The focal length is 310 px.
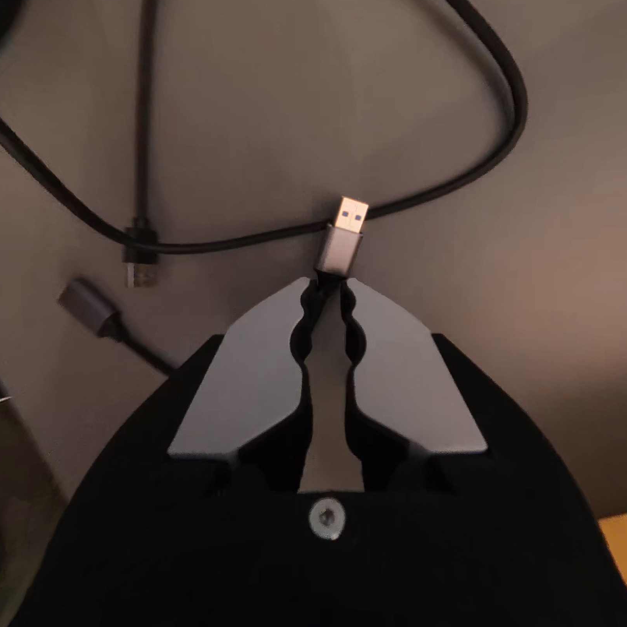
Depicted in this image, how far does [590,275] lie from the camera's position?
0.389 feet

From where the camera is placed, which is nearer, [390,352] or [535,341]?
[390,352]

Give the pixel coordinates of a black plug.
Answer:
(141, 254)

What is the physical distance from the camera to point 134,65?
0.514 ft

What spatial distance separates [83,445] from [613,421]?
294 mm

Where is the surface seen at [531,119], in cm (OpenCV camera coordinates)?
(8.5, -7.6, 11.3)

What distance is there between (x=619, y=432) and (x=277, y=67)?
218 millimetres

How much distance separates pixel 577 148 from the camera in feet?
0.364

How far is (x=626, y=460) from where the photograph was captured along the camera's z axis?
0.421 feet

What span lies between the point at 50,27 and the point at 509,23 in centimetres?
22.2

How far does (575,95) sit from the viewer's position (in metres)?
0.108

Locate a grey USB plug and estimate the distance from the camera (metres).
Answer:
(339, 249), 0.133 metres

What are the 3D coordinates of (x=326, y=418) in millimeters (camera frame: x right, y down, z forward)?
(8, 54, 166)

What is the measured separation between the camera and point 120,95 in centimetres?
16.2

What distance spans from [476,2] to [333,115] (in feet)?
0.217

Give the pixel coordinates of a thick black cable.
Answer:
[363,209]

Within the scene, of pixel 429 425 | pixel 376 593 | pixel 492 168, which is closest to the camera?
pixel 376 593

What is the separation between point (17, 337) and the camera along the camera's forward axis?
21.7 cm

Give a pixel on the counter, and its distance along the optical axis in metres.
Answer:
(485, 249), 0.128 metres

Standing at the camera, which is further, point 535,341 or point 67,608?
point 535,341

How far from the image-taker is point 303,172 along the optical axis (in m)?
0.144
